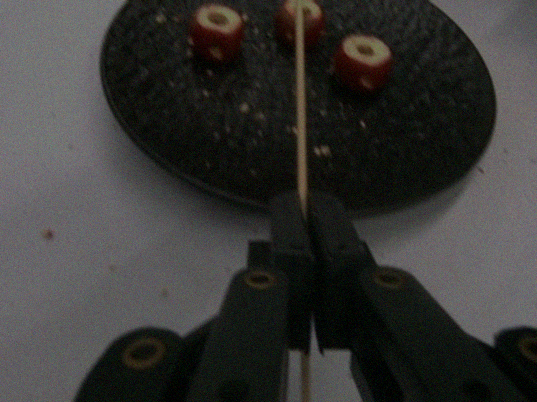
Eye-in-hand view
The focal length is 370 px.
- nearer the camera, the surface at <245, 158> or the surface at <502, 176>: surface at <245, 158>
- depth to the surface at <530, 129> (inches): 8.5
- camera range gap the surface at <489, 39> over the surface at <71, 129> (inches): 3.1
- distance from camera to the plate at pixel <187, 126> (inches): 6.7
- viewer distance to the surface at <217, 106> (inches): 7.3
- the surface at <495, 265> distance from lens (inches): 6.5
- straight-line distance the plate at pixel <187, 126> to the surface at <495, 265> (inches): 6.1
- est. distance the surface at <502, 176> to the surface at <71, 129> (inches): 8.9
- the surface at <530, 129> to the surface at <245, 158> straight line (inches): 6.9
